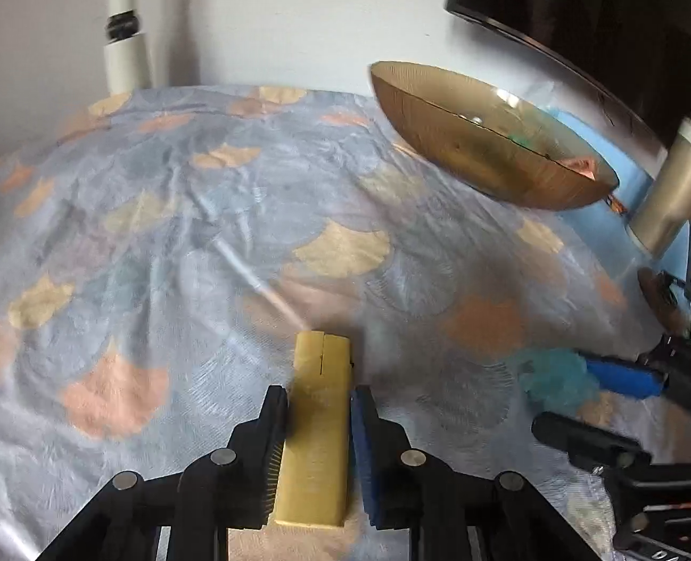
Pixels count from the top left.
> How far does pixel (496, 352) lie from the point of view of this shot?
15 cm
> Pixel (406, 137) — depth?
25 cm
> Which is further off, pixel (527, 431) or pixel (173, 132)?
pixel (173, 132)
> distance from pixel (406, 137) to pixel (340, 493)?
25 cm
